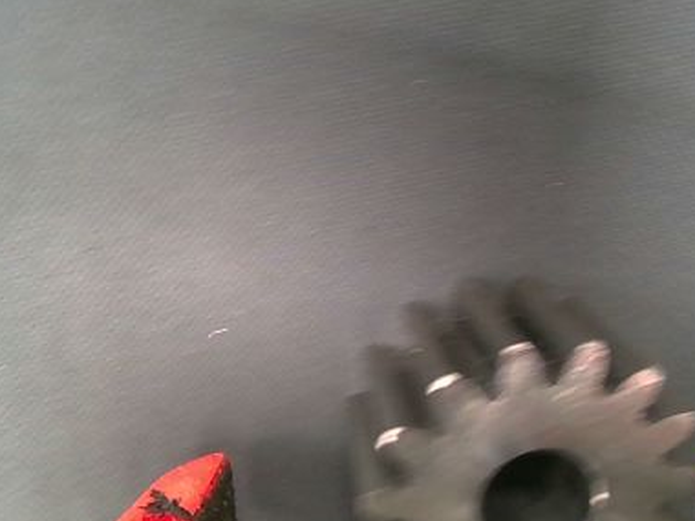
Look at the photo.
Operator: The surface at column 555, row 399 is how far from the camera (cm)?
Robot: The surface at column 555, row 399 has a depth from the camera of 7.6 centimetres.
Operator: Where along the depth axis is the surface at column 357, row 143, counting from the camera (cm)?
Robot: In camera coordinates, the surface at column 357, row 143 has a depth of 9.3 centimetres.
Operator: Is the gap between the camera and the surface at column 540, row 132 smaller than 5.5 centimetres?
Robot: no
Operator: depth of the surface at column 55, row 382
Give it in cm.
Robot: The camera is separated from the surface at column 55, row 382 by 10.0 centimetres.
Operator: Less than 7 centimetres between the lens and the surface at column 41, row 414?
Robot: no
